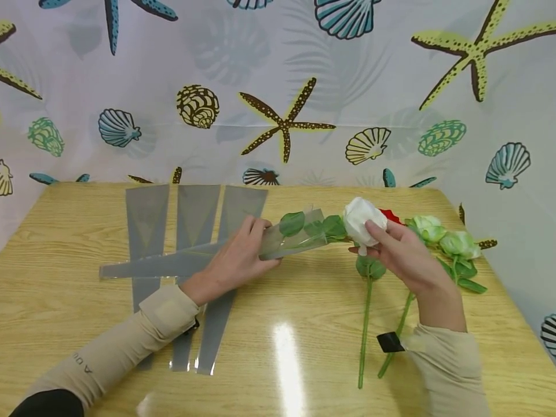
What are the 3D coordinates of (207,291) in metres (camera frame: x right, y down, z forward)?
(-0.104, 0.137, 0.424)

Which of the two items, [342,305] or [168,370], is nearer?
[168,370]

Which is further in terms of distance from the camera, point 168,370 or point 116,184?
point 116,184

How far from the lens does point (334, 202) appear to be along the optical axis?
708 millimetres

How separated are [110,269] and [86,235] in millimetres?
132

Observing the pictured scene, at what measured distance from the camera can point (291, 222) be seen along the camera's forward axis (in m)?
0.494

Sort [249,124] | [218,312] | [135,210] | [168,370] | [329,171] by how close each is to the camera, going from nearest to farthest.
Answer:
[168,370] < [218,312] < [249,124] < [135,210] < [329,171]

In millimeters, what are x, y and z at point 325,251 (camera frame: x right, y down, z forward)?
(98, 99, 622)

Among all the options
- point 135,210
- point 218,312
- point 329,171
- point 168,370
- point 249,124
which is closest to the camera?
point 168,370

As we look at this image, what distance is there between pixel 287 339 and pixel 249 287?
0.387 feet

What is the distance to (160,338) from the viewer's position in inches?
15.03

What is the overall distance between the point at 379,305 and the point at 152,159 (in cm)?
57.8

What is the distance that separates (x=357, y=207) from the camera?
1.444 feet

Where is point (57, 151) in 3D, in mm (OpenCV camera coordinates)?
(-484, -139, 590)

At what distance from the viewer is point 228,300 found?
1.699 ft

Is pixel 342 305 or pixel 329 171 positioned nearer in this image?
pixel 342 305

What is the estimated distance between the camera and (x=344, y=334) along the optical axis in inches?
19.85

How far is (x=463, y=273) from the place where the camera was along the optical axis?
1.974 feet

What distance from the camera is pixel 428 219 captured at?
0.623 m

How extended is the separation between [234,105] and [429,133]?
0.411 m

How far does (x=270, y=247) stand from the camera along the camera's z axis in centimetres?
49.4

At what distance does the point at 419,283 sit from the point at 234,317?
0.969 ft

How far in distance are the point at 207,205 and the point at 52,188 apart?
1.278 ft
